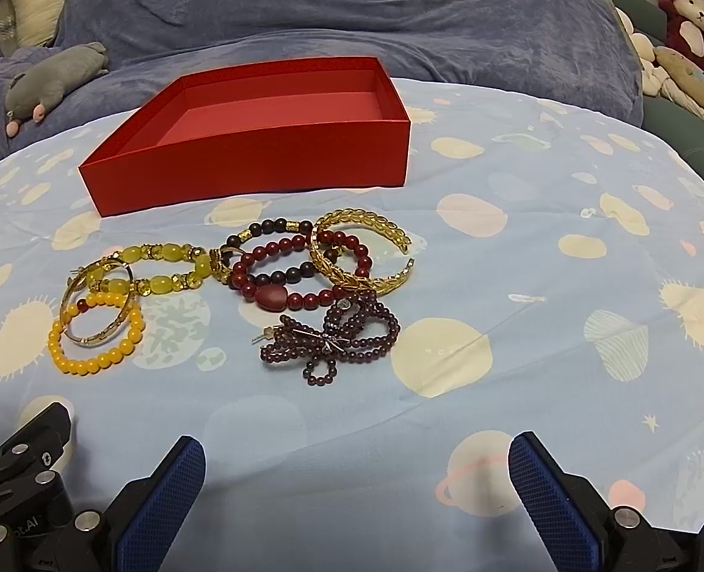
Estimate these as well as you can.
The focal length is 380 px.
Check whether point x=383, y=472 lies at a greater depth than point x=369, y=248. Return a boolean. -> False
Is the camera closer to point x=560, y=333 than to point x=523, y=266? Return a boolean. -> True
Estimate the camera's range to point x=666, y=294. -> 19 cm.
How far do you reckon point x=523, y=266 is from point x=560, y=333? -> 5 cm.
